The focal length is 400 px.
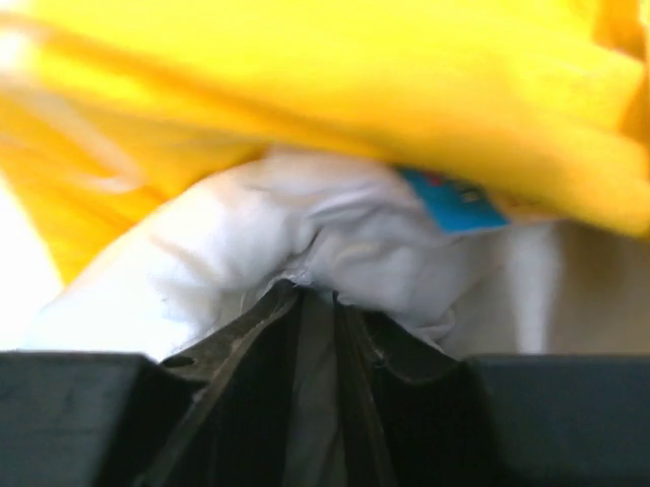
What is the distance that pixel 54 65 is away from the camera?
3.83 inches

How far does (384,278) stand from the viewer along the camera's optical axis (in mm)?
105

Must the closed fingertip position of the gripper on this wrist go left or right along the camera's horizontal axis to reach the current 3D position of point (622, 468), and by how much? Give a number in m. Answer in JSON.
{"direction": "right", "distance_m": 0.024}

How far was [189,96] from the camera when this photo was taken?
9.6 centimetres

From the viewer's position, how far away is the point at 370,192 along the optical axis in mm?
103

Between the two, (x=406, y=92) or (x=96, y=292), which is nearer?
(x=406, y=92)

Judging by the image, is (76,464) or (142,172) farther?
(142,172)

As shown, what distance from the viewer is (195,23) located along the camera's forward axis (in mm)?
89

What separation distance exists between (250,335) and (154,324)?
0.127 feet

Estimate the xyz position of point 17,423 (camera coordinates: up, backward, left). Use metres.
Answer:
(-0.014, -0.030, 0.023)

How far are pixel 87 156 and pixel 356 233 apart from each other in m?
0.088

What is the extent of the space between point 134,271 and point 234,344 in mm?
45

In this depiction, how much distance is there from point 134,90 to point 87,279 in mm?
56

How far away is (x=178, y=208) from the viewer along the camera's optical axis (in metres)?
0.113

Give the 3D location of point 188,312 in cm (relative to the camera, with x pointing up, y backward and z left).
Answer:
(-2.0, -11.2, 3.8)

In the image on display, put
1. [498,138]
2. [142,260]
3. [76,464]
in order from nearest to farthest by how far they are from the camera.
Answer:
1. [76,464]
2. [498,138]
3. [142,260]

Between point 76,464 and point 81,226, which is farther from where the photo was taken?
point 81,226

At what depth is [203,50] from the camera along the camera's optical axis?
0.089 metres

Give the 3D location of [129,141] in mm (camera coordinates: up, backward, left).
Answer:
(29, -116, 57)

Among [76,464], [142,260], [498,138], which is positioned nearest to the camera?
[76,464]

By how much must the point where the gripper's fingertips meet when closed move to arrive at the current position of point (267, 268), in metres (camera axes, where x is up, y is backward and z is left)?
(0.011, 0.037, 0.013)

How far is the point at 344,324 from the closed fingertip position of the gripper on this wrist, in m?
0.050

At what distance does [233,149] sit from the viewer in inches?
4.54

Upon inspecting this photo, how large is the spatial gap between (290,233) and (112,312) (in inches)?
2.18

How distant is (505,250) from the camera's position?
0.110 m

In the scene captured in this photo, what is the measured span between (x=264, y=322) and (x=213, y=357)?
0.021 meters
